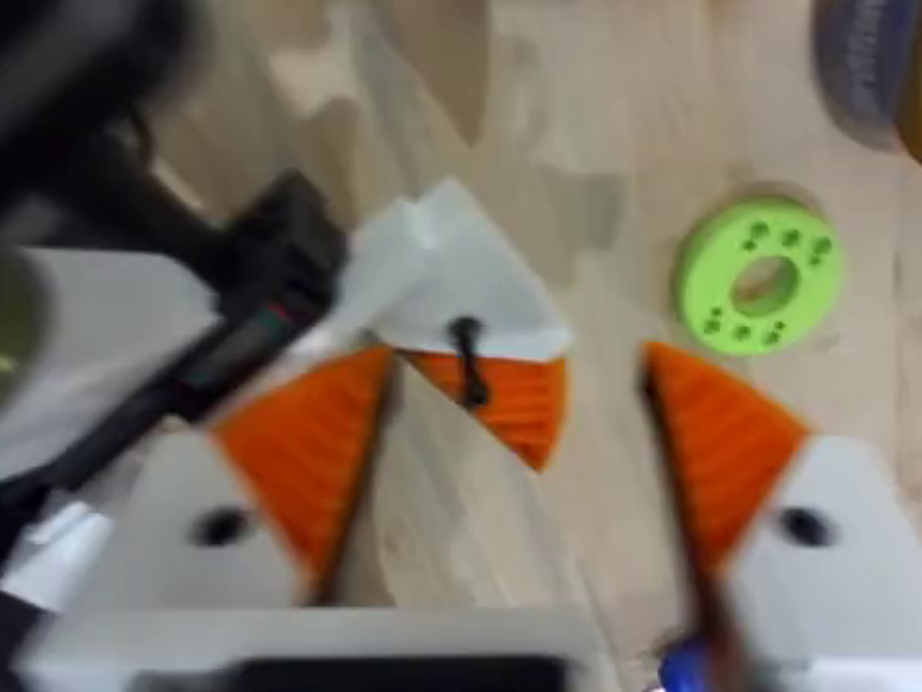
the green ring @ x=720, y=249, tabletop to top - 2cm
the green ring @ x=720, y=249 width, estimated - 9cm
